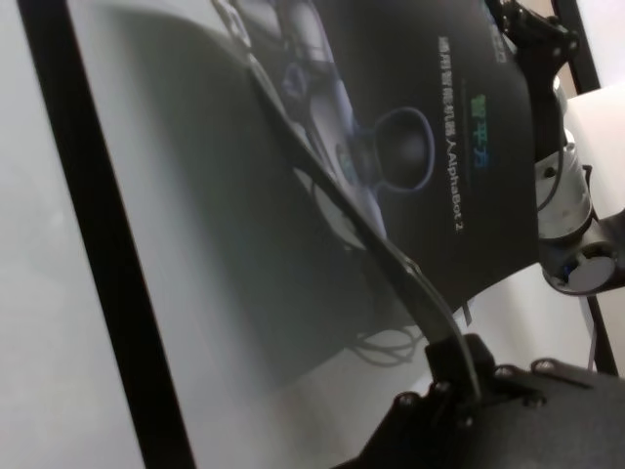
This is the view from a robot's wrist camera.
The z-distance from the camera to the spot at pixel (15, 383) is 5.5 in.
